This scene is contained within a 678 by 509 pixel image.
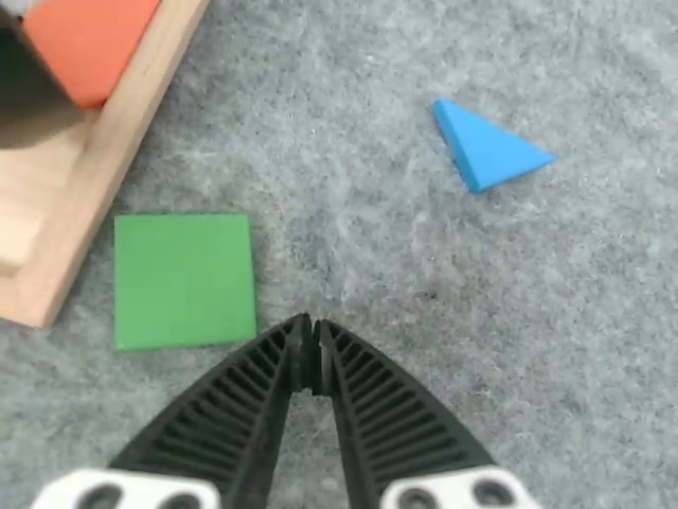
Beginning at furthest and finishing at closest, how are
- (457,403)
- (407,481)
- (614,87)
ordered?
(614,87) > (457,403) > (407,481)

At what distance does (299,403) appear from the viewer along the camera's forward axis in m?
0.14

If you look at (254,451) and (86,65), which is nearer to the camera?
(254,451)

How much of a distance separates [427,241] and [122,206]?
0.10 m

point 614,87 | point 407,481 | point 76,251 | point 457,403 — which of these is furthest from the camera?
point 614,87

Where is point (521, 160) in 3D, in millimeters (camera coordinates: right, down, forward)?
(67, -32, 173)

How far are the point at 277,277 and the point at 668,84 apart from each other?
0.635 ft

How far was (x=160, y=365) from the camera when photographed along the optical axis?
0.14 metres

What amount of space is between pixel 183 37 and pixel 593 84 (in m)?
0.16

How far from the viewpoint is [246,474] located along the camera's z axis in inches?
3.12

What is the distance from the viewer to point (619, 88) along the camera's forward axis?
0.664ft

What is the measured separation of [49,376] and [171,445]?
66 mm

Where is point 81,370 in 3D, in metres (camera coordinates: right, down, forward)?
(-0.068, 0.033, 0.131)

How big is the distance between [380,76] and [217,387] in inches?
4.85

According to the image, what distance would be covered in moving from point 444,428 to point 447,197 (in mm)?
99

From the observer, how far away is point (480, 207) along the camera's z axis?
0.17 m

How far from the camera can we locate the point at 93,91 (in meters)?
0.14

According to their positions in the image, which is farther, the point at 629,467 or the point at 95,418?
the point at 629,467

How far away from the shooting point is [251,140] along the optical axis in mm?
156

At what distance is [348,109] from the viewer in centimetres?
16.7

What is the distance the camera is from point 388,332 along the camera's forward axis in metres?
0.15

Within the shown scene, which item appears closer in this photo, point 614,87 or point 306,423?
point 306,423

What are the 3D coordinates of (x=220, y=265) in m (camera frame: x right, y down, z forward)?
(-0.032, 0.005, 0.136)
